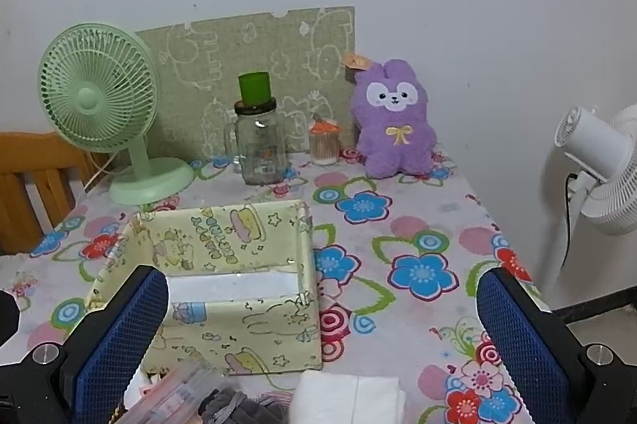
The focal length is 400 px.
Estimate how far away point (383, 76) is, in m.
0.70
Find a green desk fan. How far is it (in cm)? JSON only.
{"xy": [98, 75], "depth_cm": 50.4}
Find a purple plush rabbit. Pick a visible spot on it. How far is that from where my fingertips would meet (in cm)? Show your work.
Where the fingertips would meet: at (324, 268), depth ≈ 12.9 cm
Purple plush rabbit: at (389, 99), depth ≈ 66.5 cm
Forward = object depth − fingertip depth = 66.5 − 12.9 = 53.6 cm
Right of the fingertips ≈ 11.6 cm
Down from the fingertips ≈ -14.2 cm
Distance = √(forward² + right² + down²) = √(53.6² + 11.6² + (-14.2)²) = 56.6 cm
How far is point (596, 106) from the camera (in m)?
0.77
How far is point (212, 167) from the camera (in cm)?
76.3
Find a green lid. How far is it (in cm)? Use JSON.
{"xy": [254, 84], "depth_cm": 61.8}
